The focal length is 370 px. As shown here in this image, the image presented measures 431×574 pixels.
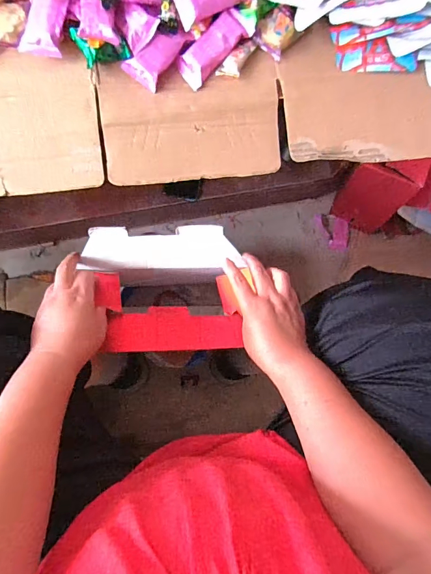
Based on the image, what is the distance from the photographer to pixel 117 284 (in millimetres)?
533

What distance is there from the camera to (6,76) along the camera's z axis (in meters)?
0.419

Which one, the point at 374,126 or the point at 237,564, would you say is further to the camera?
the point at 374,126

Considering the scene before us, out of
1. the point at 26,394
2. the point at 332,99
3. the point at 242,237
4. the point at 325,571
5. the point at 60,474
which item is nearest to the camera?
the point at 325,571

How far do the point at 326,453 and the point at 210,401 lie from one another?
374 mm

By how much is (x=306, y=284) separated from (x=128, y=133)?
61.7 cm

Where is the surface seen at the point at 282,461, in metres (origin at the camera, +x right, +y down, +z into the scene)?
(0.074, 0.192, 0.409)

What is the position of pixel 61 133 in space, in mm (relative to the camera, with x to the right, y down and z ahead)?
(-186, -185, 435)

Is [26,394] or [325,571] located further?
[26,394]

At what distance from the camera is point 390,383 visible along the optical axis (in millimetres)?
404

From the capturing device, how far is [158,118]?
448mm

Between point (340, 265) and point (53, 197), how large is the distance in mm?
683

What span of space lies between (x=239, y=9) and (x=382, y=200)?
1.588 ft

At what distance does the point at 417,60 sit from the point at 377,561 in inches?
21.51

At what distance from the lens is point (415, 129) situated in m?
0.486

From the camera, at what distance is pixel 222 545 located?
273 mm

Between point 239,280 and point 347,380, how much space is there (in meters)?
0.175

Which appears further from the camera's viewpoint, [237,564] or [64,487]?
[64,487]

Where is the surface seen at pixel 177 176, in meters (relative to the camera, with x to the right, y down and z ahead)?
(-0.049, -0.140, 0.463)

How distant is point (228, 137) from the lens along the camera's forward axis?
0.464 meters

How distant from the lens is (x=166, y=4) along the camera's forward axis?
0.410 m

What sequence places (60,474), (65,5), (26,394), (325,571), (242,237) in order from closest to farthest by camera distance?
(325,571), (26,394), (65,5), (60,474), (242,237)

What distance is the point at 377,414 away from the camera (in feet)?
1.332
